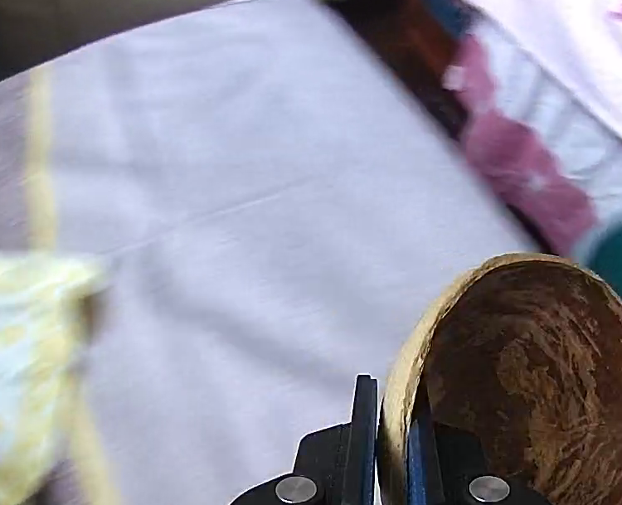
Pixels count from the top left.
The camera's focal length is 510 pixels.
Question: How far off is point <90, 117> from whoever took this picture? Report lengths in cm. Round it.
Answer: Along the camera's viewing axis, point <90, 117> is 33 cm out.

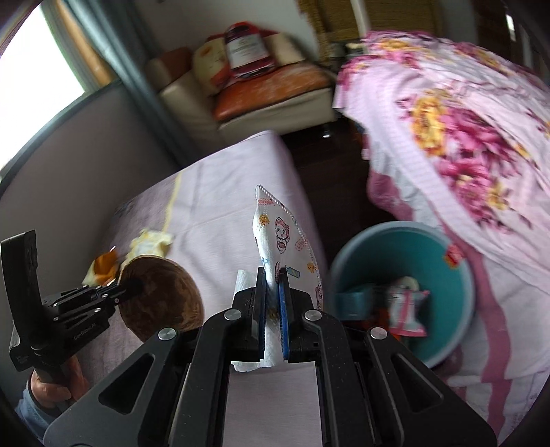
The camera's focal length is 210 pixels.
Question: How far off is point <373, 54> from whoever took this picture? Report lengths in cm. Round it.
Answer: Along the camera's viewing axis, point <373, 54> is 47 cm out.

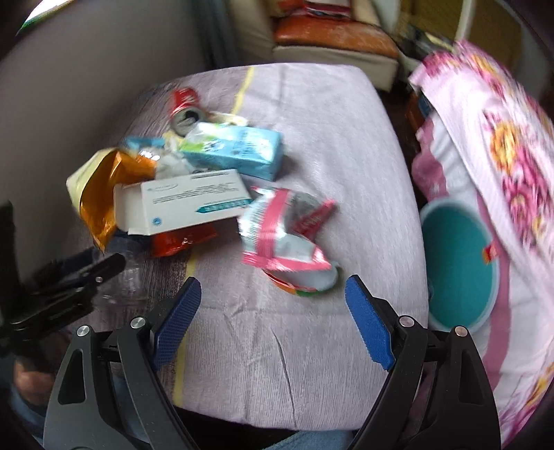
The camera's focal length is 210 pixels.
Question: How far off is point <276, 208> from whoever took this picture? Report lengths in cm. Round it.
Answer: Along the camera's viewing axis, point <276, 208> is 16 cm out.

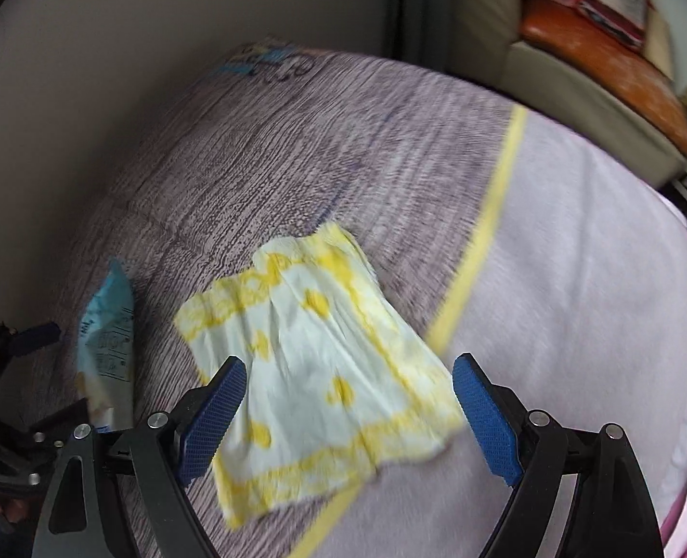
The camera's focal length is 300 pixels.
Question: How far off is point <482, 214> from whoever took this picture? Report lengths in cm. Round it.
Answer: Along the camera's viewing axis, point <482, 214> is 16 cm out.

